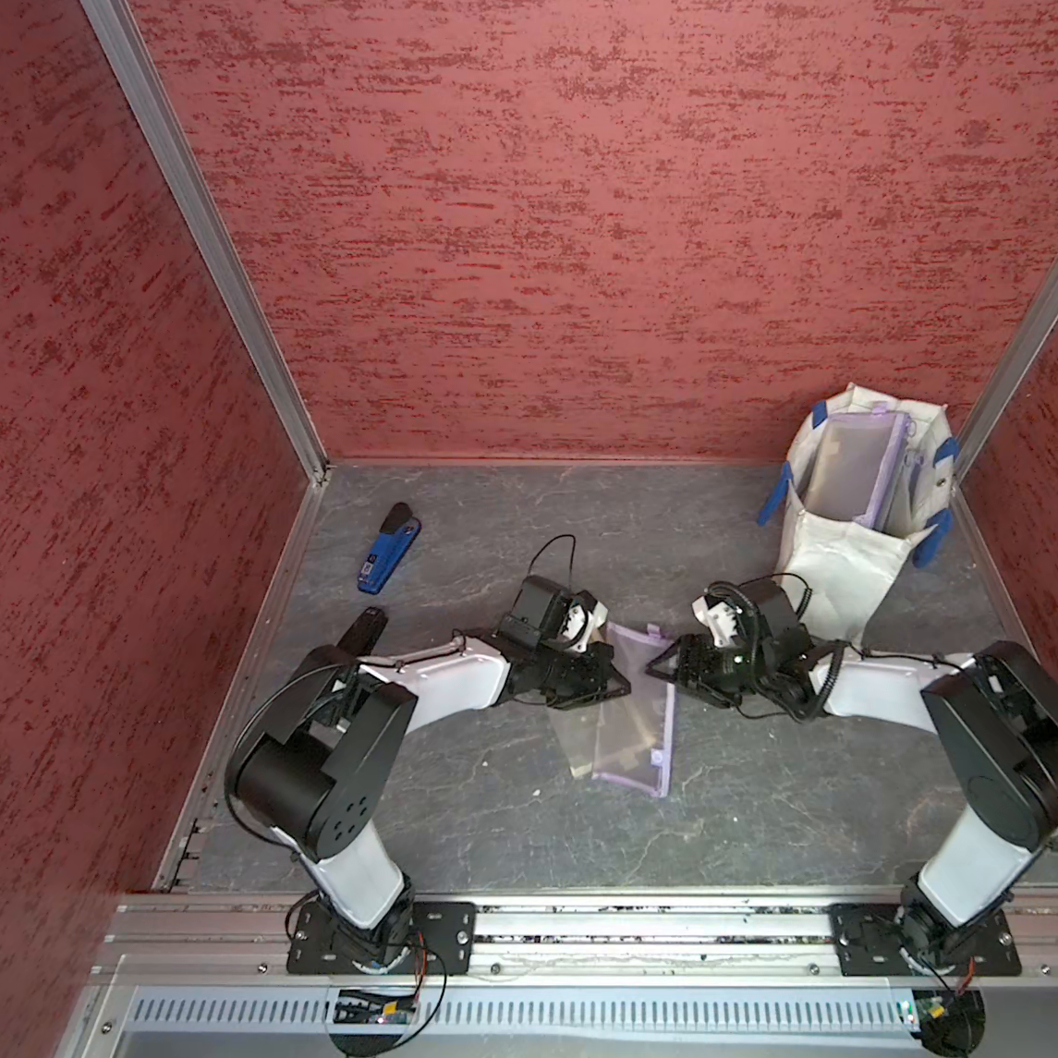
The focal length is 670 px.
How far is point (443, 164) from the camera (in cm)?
85.3
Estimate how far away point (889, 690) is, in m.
0.590
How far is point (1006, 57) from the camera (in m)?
0.765
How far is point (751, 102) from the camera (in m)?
0.793
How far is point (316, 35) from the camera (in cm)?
75.1
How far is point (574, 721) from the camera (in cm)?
92.4
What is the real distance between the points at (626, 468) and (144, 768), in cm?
83.4
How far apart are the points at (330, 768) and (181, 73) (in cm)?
82.6
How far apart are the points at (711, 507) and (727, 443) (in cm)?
13.7
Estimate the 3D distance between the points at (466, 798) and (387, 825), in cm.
10.0
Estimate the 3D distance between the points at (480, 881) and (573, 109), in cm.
92.7
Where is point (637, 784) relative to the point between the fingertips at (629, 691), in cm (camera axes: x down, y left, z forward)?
10.7, -0.8, -4.4
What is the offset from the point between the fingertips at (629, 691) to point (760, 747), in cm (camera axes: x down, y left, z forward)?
7.7, -17.6, 0.7
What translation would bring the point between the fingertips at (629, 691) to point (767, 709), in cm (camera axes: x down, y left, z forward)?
3.5, -19.4, 4.2
